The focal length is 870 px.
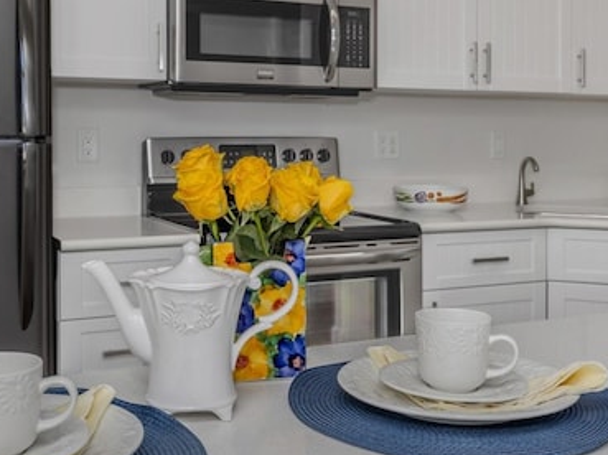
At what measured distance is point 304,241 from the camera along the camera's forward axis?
3.49 ft

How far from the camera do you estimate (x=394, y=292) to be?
8.85ft

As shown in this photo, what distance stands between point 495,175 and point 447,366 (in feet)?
9.36

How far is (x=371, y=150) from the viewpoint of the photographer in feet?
11.1

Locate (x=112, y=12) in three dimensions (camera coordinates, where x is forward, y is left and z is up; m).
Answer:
(2.57, 0.58, 0.65)

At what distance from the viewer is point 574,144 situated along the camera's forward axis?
3.87 m

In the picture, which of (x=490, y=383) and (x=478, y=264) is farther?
(x=478, y=264)

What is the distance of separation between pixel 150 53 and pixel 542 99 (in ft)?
6.08

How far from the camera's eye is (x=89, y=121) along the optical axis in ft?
9.38

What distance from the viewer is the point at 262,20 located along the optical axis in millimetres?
2733

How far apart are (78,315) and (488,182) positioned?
1983 mm

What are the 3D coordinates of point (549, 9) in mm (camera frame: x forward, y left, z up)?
(3338, -921, 824)

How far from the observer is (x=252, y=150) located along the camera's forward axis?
10.1 feet

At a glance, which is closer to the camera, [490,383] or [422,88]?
[490,383]

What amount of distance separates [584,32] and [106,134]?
6.14ft

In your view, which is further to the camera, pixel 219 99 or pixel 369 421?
pixel 219 99

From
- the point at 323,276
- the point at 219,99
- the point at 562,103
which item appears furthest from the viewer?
the point at 562,103

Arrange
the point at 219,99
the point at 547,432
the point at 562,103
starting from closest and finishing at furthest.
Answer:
the point at 547,432, the point at 219,99, the point at 562,103

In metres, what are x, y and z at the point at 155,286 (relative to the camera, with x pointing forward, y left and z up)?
(0.88, 0.15, -0.06)

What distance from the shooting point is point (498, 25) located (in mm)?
3235

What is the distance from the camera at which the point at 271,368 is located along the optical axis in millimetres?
1097

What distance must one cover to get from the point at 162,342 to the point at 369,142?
2.52m

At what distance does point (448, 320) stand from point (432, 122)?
265 centimetres
